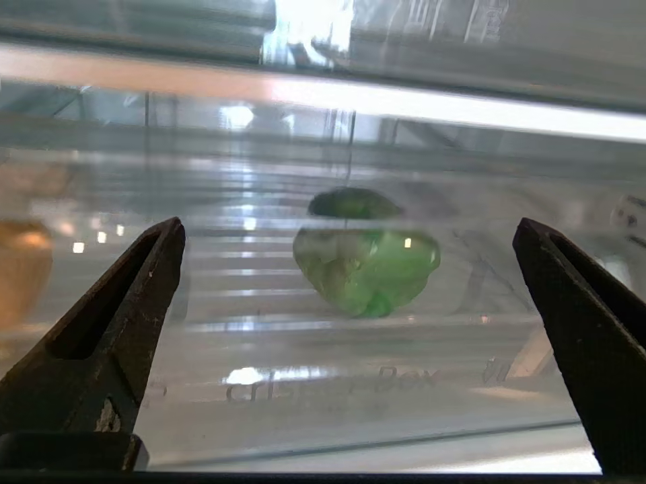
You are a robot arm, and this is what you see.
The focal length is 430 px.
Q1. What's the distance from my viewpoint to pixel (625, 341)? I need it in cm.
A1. 8.1 cm

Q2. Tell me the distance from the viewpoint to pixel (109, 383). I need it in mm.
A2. 73 mm

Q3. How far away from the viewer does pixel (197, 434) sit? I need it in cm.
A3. 19.2 cm

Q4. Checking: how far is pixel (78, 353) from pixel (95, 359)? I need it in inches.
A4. 0.3 in

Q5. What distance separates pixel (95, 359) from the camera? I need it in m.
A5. 0.072 m

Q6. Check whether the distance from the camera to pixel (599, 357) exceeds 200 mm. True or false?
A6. False

